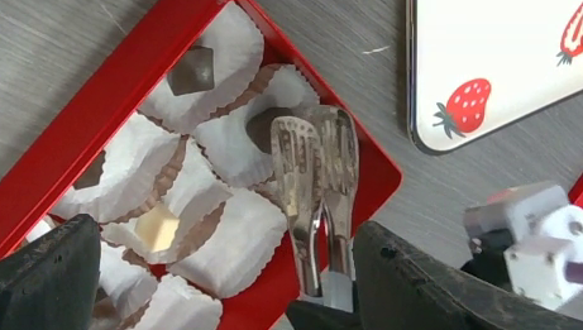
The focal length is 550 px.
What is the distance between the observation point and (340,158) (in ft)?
1.168

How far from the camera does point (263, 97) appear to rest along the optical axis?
1.171 feet

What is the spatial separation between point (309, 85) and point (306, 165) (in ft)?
0.179

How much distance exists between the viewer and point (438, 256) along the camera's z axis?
577mm

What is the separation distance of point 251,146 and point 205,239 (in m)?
0.074

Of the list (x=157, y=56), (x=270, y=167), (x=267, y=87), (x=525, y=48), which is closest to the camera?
(x=157, y=56)

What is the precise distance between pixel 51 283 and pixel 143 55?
0.201 metres

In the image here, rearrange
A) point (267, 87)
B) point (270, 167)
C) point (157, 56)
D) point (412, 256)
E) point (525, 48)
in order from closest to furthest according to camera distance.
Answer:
point (412, 256) → point (157, 56) → point (267, 87) → point (270, 167) → point (525, 48)

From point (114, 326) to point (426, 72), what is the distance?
30.7 cm

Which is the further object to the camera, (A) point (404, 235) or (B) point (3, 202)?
(A) point (404, 235)

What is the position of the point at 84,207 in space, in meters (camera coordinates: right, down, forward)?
(-0.130, 0.027, 0.331)

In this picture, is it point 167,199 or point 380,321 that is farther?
point 167,199

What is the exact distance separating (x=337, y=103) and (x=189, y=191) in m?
0.115

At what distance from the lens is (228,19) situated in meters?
0.326

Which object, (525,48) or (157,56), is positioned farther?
(525,48)

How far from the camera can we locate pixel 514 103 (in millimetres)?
521

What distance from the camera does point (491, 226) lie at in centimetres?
22.8

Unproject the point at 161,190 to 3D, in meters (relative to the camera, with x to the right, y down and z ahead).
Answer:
(-0.083, 0.016, 0.342)

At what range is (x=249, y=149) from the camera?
381 mm

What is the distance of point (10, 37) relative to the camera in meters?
0.278

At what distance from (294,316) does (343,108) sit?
137 mm

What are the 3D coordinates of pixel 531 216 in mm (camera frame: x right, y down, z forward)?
(94, 20, 227)

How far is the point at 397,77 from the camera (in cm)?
43.7
